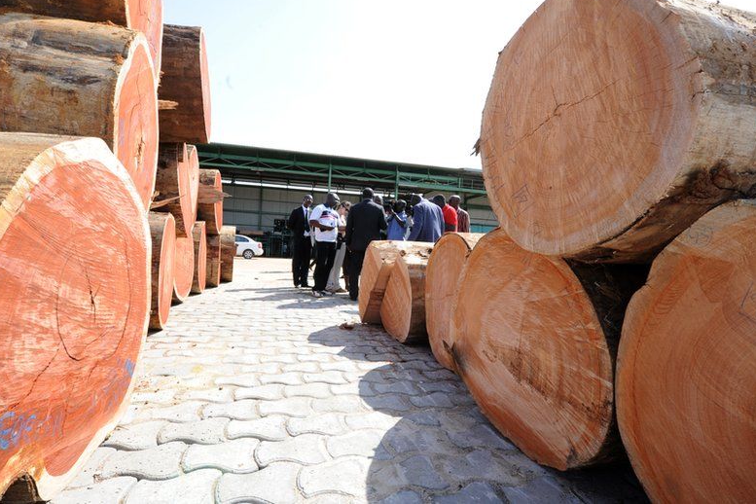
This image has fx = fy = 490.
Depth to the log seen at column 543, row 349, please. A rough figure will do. It's 2.6 m away.
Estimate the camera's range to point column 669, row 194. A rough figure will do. About 1.9 m from the camera.
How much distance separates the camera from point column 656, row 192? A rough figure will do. 2.0 m, roughly.
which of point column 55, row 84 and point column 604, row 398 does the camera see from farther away Farther: point column 55, row 84
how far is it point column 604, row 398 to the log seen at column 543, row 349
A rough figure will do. ~0.4 m
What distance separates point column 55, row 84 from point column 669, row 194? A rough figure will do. Estimated: 3.0 m.
